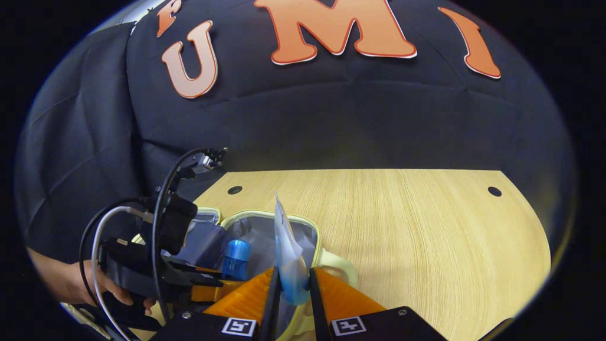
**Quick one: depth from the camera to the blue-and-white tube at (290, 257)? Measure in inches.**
It's about 4.4 inches away.

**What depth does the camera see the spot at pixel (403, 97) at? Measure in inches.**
Looks like 15.4 inches.

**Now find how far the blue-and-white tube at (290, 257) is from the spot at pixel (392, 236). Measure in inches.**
I'd say 11.9 inches.

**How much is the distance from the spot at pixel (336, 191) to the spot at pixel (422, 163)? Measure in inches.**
About 11.4 inches.

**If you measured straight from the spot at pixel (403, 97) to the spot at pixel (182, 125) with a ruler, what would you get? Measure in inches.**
approx 28.5 inches

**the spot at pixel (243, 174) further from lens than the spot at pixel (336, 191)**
yes

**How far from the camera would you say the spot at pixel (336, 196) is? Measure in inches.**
The spot at pixel (336, 196) sits about 19.2 inches away.

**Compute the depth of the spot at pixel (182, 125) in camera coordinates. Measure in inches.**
It's about 23.3 inches away.

